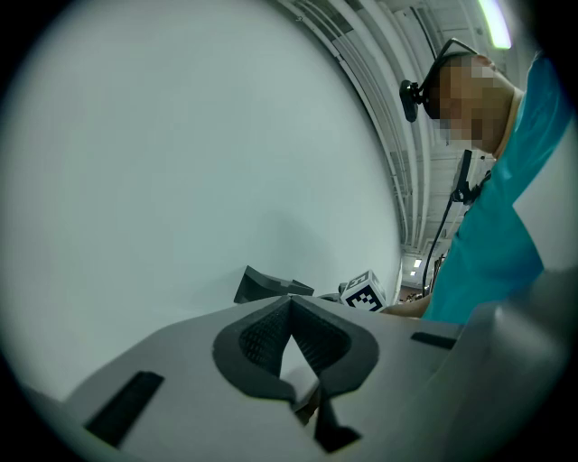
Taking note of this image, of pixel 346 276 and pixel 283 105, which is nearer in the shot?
pixel 283 105

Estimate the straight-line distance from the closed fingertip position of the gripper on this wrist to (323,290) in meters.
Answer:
0.505

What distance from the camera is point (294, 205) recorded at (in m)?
0.407

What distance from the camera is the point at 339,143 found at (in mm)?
583

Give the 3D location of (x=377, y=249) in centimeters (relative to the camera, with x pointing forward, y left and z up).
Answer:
(115.7, -84.1, -18.6)

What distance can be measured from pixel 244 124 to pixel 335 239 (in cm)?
53.5

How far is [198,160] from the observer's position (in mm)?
224

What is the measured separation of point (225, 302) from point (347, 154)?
82.1cm

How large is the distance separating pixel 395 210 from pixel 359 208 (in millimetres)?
1657

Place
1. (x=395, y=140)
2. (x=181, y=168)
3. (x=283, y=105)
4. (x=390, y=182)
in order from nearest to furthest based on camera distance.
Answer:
(x=181, y=168) → (x=283, y=105) → (x=395, y=140) → (x=390, y=182)

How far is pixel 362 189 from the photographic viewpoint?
79.5 cm

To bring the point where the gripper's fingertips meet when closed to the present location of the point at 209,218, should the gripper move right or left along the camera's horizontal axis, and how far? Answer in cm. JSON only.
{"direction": "left", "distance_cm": 16.7}

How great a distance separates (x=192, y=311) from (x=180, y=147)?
0.334 m

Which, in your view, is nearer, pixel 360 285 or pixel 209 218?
pixel 360 285

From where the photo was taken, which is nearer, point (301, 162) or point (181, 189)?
point (181, 189)

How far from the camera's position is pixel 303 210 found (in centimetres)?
43.6

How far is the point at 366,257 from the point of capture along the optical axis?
91.4 centimetres

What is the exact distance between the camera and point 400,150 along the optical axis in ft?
3.583

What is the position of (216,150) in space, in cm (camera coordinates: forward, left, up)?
(24.5, 15.5, 17.0)

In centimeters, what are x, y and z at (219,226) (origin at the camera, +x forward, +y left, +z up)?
(26.5, 14.6, 0.8)

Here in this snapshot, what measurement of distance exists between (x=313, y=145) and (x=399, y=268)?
4.685 metres

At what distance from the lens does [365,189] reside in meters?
0.832

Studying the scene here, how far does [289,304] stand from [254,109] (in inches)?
17.17

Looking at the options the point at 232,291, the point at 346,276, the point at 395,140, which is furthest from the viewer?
the point at 395,140

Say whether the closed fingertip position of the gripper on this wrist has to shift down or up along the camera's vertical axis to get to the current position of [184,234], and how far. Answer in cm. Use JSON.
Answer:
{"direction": "up", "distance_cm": 4.6}

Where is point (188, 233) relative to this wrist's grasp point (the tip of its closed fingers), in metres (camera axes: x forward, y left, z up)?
(0.115, 0.200, 0.047)

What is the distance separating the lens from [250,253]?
31.8 centimetres
